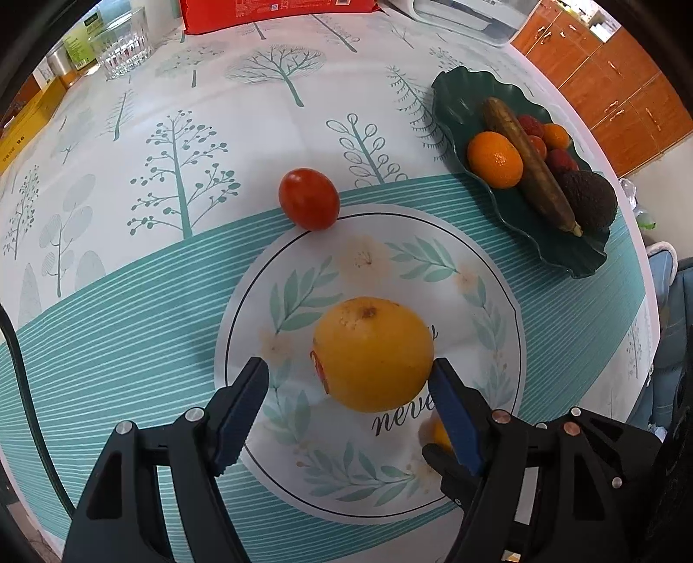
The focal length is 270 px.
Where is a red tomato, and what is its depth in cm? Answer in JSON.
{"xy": [309, 198], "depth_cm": 12.4}
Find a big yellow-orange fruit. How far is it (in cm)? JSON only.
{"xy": [372, 353], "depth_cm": 9.5}
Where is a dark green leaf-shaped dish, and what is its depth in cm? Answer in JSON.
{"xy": [458, 100], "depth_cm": 17.8}
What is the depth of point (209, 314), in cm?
13.1
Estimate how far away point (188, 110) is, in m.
0.152
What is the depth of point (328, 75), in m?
0.180
